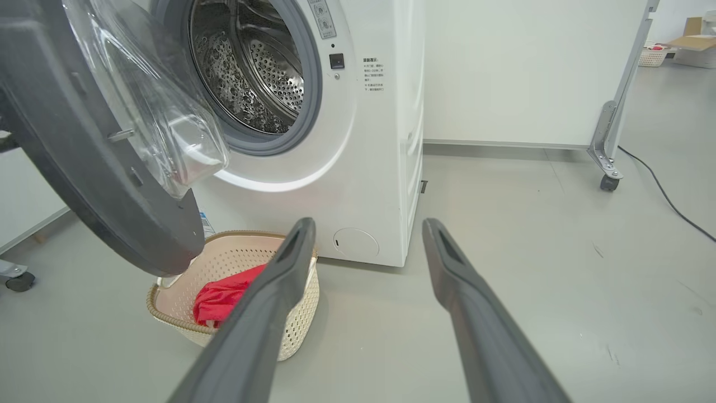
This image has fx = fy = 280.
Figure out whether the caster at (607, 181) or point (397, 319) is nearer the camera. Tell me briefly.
Point (397, 319), it seems.
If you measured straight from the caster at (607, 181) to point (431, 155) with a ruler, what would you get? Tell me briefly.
Somewhere around 58.3 centimeters.
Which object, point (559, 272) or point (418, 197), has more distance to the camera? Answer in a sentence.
Point (418, 197) sits farther back.
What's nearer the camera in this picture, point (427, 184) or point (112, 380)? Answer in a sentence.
Point (112, 380) is closest.
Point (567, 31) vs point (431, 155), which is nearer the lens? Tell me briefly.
Point (567, 31), it seems.
